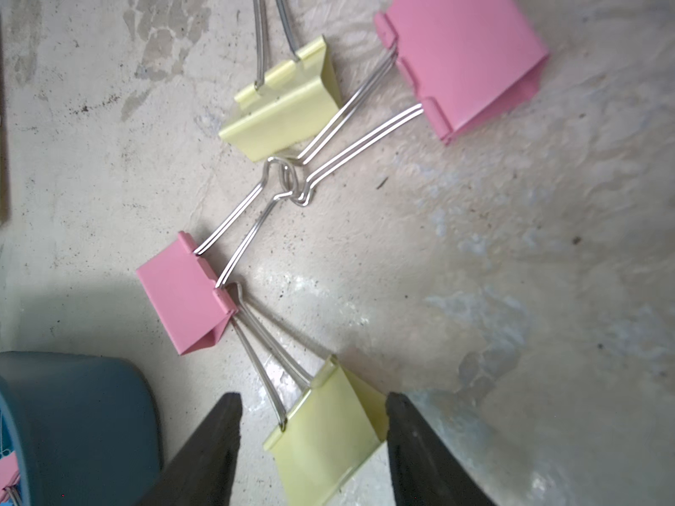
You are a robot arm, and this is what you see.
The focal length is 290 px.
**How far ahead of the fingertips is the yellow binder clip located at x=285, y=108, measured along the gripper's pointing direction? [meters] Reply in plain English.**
Projected onto the approach axis, the distance from the fingertips to the yellow binder clip located at x=285, y=108 comes to 0.063 m.

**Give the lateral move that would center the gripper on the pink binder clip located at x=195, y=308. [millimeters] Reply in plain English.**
I need to move sideways to line up with the pink binder clip located at x=195, y=308, and the move is 59 mm to the left.

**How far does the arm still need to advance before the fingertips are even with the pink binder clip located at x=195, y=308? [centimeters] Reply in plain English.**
The gripper's remaining advance to be level with the pink binder clip located at x=195, y=308 is 5.0 cm.

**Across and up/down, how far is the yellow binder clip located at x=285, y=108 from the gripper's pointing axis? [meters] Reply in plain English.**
Aligning the claw with the yellow binder clip located at x=285, y=108 in the gripper's own frame takes 0.012 m to the left and 0.085 m up.

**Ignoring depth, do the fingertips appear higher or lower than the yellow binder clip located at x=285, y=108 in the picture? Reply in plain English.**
In the picture, the fingertips appear lower than the yellow binder clip located at x=285, y=108.

